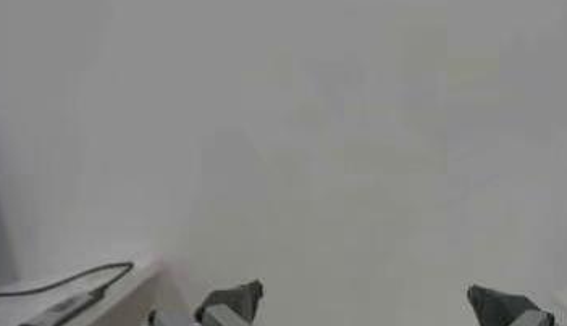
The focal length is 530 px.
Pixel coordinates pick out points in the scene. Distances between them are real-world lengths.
Input: How long would a straight line from the spot at (441,186) to the spot at (482,113) be?
Output: ~103 millimeters.
Input: What depth does the camera see the spot at (28,79) at?
Output: ~748 millimeters.
Input: Say how far the spot at (354,280) is from the spot at (451,83).
Output: ~278 millimeters.
Input: Which object lies further away from the lens, the spot at (0,34) or the spot at (482,113)?
Output: The spot at (0,34).
Input: what's the real distance the spot at (0,34) to the spot at (559,139)
Output: ~737 millimeters.
